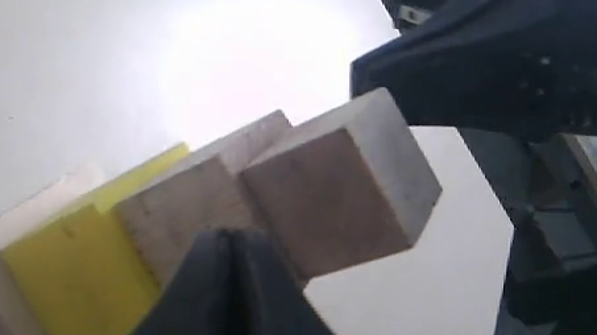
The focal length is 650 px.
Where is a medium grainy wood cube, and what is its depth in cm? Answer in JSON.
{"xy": [344, 190], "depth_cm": 18.2}
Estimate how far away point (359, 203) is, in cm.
18.1
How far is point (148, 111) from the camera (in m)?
0.46
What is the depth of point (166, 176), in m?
0.21
